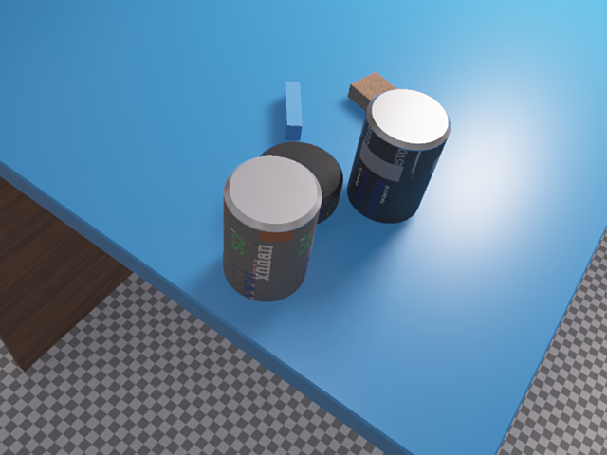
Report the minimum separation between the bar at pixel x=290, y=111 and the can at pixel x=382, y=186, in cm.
7

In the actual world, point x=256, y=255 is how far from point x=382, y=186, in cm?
15

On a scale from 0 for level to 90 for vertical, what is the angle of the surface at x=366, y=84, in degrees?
0

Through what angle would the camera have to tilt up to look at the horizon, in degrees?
53

